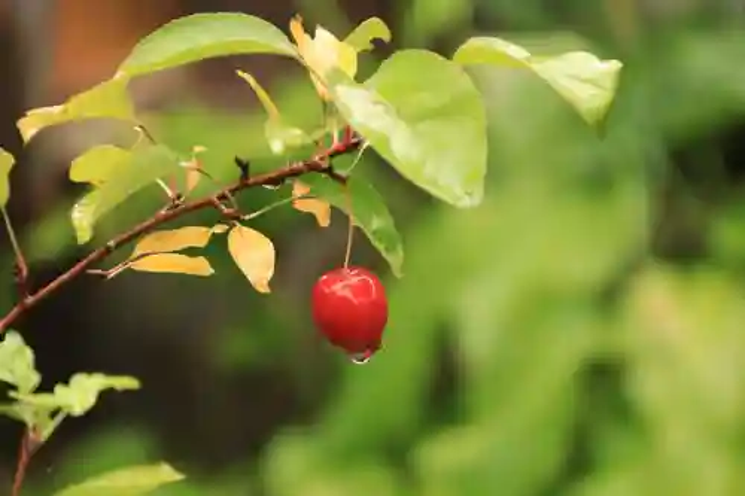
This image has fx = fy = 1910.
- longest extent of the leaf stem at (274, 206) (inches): 0.7
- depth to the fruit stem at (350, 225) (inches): 18.9
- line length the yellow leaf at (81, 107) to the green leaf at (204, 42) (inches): 1.4
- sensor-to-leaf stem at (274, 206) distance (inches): 19.1
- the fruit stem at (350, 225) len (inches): 0.9
